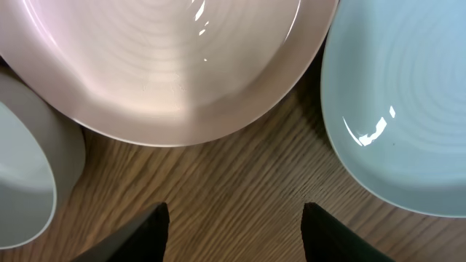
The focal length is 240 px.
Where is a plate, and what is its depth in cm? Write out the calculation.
Pixel: (164, 71)
Opposite edges: (17, 73), (302, 73)
Size in pixels = 302 - 17 = 285 px
Real size ~ 15.8 cm
Depth = focal length * real size / size in pixels = 240 * 15.8 / 285 = 13.3 cm
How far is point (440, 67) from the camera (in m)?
0.14
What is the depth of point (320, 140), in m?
0.16
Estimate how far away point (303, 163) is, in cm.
16.3
